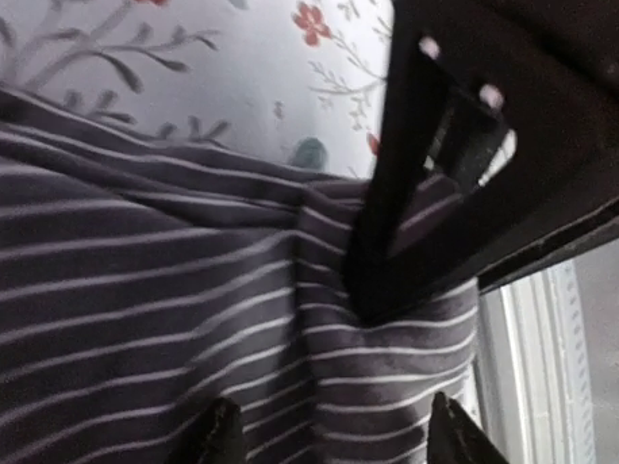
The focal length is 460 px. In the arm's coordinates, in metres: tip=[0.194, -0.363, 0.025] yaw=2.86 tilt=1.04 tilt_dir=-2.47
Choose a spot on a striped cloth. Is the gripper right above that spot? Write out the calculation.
Striped cloth: pixel (110, 280)
Spot straight below the gripper: (279, 409)
Gap right in the image ≈ -0.045 m
Gap up in the image ≈ 0.029 m
Image right, in the arm's axes = (cos(yaw), sin(yaw)) = (cos(2.86), sin(2.86)) = (-0.961, 0.278)
Image up, in the arm's axes = (-sin(yaw), cos(yaw)) = (-0.278, -0.961)
Move = gap right × image right + gap up × image up = -0.045 × (-0.961, 0.278) + 0.029 × (-0.278, -0.961) = (0.035, -0.040) m
New position = tip + move = (0.194, -0.363) + (0.035, -0.040) = (0.229, -0.403) m
Distance to move = √(0.035² + (-0.040)²) = 0.053 m
Lined up (within 0.02 m)? 0.053 ≥ 0.02, so no
